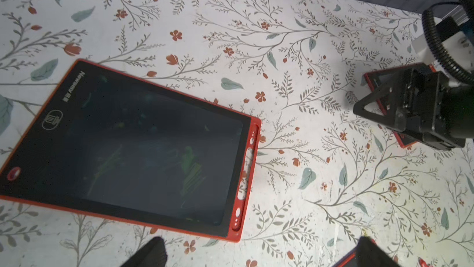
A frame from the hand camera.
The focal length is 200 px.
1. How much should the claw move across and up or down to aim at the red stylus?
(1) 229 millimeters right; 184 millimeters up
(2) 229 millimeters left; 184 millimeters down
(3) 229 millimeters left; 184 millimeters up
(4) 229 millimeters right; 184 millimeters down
(4)
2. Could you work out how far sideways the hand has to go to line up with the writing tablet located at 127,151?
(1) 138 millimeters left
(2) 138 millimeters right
(1)
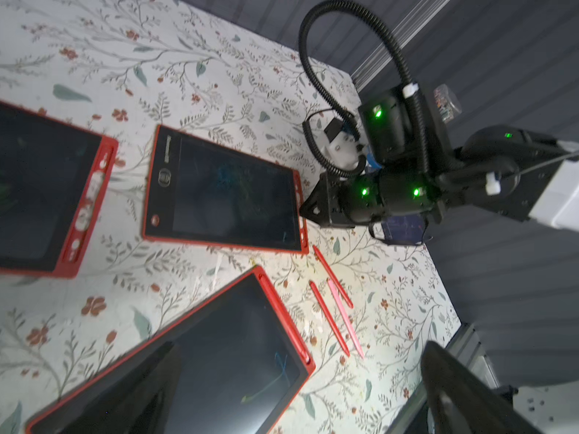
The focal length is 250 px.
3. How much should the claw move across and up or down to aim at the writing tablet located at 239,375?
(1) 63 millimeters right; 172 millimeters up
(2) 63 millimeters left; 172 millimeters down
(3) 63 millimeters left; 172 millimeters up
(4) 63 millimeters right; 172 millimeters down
(2)
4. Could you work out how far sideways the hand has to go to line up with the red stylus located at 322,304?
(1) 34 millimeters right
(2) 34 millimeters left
(1)
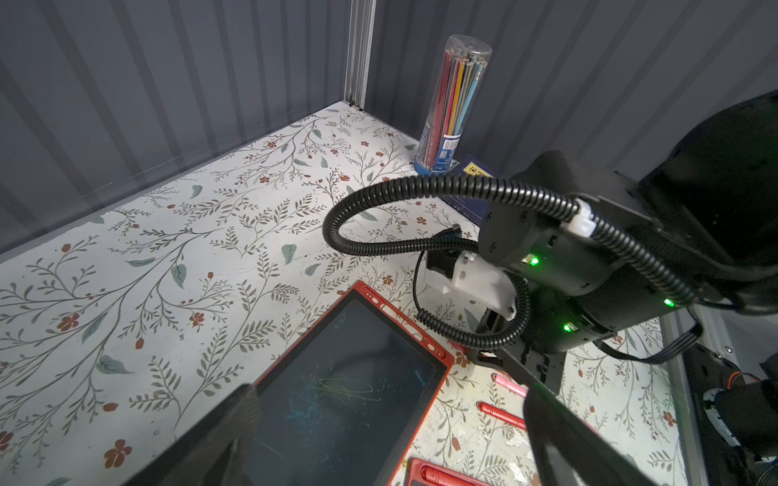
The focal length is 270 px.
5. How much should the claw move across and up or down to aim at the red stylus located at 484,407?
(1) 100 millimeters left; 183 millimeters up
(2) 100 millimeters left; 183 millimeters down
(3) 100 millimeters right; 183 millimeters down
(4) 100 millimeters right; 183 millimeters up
(3)
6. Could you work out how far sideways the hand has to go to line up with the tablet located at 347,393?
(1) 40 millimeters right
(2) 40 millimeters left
(2)
